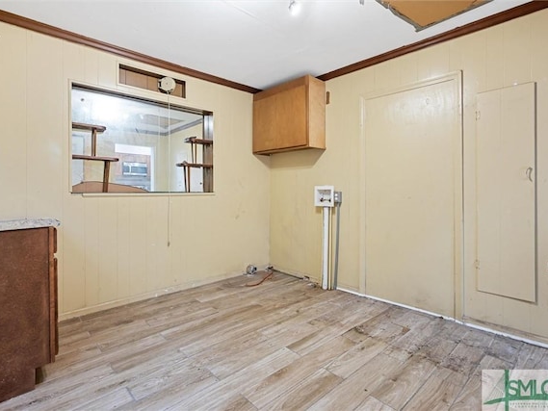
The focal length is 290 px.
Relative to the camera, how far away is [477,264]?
2.36 meters

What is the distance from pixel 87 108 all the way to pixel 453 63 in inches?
128

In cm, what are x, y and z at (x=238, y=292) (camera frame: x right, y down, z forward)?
(-39, 95, 319)

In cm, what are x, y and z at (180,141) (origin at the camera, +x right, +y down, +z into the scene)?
(-106, -72, 331)

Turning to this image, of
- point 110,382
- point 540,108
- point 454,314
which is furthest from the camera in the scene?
point 454,314

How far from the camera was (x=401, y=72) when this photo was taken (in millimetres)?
2782

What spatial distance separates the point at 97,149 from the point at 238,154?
1.57 m

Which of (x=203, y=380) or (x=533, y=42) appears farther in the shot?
(x=533, y=42)

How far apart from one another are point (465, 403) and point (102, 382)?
1986 mm

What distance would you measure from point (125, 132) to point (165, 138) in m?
0.40

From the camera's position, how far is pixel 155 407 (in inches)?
58.6

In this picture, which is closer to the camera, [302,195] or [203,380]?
[203,380]

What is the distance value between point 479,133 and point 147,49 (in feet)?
9.80

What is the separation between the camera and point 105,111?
278 cm

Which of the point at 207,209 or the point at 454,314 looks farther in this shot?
the point at 207,209

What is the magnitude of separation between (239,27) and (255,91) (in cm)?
146

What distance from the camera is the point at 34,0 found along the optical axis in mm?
2051

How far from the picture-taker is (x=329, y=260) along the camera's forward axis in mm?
3386

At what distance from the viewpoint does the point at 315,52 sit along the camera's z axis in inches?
111

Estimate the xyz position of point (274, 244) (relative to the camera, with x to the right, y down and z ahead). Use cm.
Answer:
(0, 54, 408)

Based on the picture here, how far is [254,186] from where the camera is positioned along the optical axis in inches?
155

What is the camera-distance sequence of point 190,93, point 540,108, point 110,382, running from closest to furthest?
point 110,382 < point 540,108 < point 190,93

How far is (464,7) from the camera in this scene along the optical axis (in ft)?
6.89
